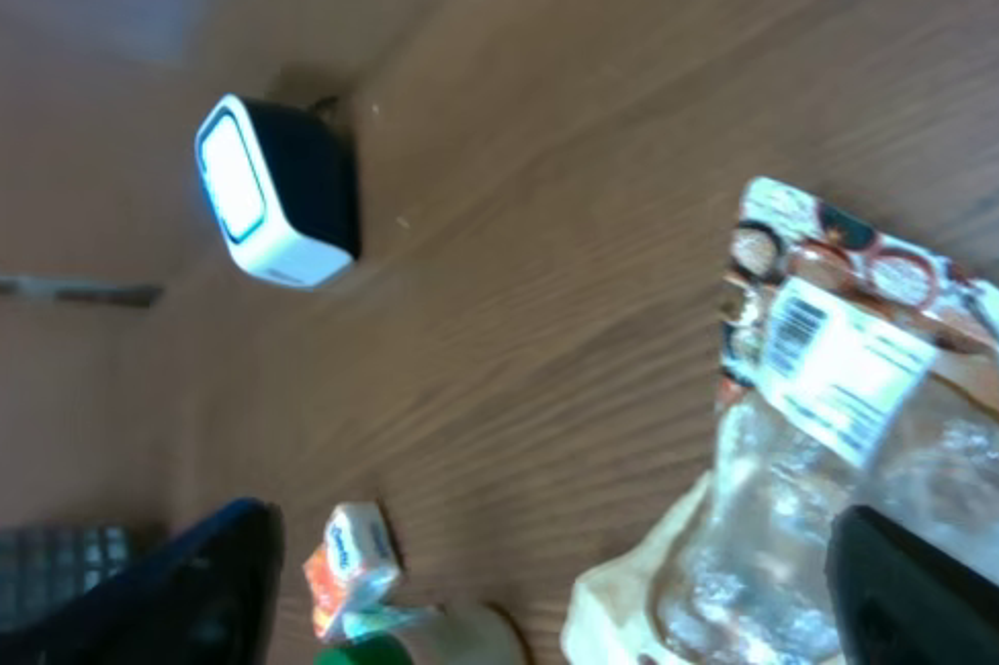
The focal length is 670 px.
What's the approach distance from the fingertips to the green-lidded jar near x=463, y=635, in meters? 0.142 metres
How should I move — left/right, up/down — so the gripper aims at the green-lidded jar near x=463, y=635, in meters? 0.050 metres left and 0.202 metres down
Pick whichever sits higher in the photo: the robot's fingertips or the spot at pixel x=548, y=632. the robot's fingertips
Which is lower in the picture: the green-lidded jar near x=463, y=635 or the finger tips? the green-lidded jar near x=463, y=635
